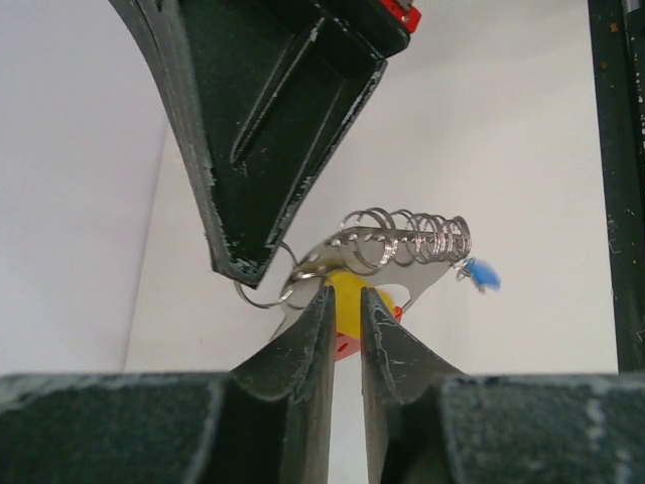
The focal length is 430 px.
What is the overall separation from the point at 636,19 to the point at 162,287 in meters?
0.720

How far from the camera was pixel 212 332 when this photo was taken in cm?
63.9

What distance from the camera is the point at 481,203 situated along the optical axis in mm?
454

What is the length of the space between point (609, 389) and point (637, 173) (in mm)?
446

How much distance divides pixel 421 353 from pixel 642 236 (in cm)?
38.5

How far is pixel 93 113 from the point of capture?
0.734 m

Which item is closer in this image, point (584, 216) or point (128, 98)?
point (584, 216)

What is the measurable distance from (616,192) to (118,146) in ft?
2.421

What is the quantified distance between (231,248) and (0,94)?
68.4 centimetres

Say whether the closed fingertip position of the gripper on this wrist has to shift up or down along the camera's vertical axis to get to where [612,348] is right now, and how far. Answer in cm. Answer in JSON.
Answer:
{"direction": "down", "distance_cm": 7.4}

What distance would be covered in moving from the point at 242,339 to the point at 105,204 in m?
0.345

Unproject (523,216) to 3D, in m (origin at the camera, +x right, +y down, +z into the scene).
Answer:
(0.204, -0.026, 0.425)

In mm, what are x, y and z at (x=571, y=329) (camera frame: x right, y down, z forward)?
(227, 79, 377)

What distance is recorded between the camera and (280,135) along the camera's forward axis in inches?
5.25

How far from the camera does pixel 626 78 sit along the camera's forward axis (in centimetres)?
40.2

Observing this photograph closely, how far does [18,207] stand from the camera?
0.635m

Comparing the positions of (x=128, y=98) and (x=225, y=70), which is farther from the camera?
(x=128, y=98)

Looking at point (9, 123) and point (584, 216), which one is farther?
point (9, 123)

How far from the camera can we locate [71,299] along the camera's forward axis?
682 millimetres

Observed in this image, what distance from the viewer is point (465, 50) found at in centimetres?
50.9

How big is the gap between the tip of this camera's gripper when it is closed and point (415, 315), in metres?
0.336

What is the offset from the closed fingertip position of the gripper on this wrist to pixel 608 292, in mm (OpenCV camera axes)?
(246, 27, 218)

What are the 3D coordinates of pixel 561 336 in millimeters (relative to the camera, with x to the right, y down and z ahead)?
(220, 86, 381)

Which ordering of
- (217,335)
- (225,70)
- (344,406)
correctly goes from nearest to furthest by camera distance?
(225,70), (344,406), (217,335)

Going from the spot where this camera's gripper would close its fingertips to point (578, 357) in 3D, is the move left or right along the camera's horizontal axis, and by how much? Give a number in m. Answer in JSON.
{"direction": "right", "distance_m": 0.220}

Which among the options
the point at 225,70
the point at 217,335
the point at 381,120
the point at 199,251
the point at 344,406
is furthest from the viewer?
the point at 199,251

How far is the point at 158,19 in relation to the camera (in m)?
0.117
